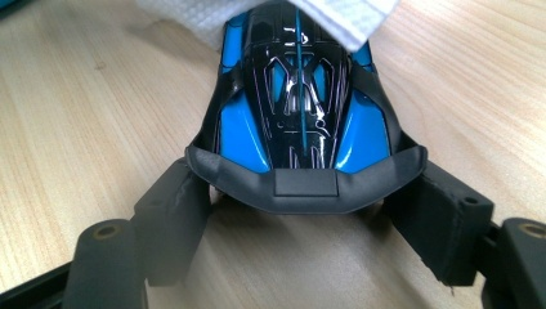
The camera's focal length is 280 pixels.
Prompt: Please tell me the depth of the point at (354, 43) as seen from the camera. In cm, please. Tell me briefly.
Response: Estimated at 10.9 cm.

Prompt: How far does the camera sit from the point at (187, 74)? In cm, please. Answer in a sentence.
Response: The depth is 14.3 cm.

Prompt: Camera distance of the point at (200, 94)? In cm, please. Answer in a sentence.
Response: I'd say 13.5 cm.

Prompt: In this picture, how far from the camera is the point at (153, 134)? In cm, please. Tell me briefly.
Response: Depth: 12.4 cm.

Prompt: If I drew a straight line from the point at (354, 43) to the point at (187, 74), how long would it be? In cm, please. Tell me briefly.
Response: Just about 8.3 cm.

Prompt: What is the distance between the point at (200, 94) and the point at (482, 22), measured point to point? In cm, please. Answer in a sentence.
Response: It's about 16.4 cm.

